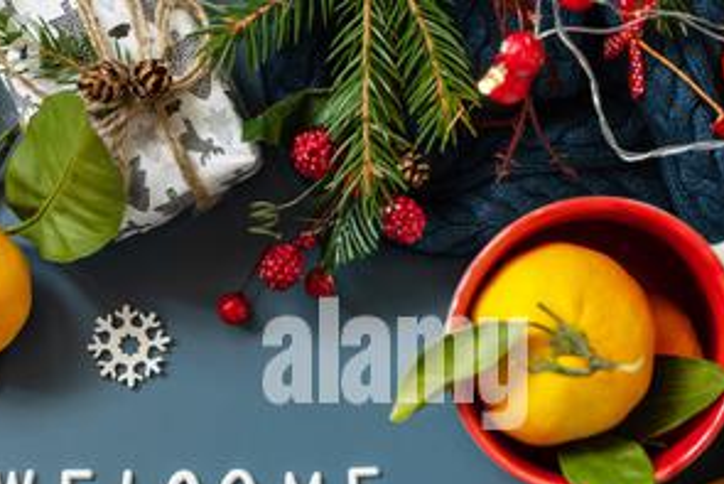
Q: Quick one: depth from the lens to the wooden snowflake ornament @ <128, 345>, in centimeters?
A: 71.3 centimeters
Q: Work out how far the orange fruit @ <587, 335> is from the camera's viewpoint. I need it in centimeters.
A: 61.1 centimeters
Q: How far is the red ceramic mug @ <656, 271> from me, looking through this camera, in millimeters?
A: 670 millimeters
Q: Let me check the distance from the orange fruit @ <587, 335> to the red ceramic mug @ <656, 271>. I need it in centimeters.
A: 7.0 centimeters
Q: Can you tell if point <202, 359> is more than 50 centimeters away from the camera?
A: yes
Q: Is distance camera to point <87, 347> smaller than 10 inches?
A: no
